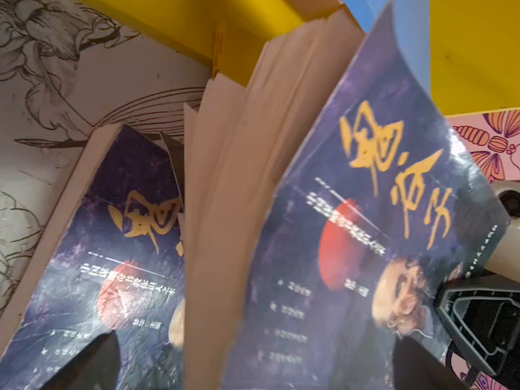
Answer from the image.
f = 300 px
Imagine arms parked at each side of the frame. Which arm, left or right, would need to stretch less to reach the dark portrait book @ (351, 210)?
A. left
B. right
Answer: B
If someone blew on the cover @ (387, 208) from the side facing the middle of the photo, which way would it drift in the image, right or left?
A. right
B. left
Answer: A
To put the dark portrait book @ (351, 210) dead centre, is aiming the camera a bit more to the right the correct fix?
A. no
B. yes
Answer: B
